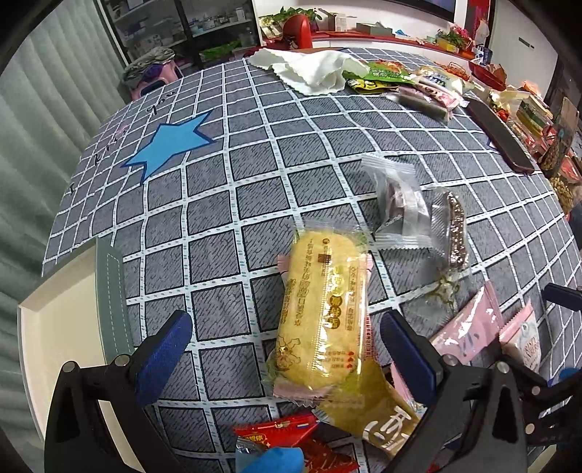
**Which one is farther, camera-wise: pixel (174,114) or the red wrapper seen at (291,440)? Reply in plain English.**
Pixel (174,114) lies farther out.

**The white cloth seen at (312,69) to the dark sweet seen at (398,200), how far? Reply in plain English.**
My estimate is 9.7 inches.

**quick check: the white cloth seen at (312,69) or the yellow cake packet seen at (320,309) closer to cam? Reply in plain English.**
The yellow cake packet is the nearer one.

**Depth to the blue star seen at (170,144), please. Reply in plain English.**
Its depth is about 8.4 inches.

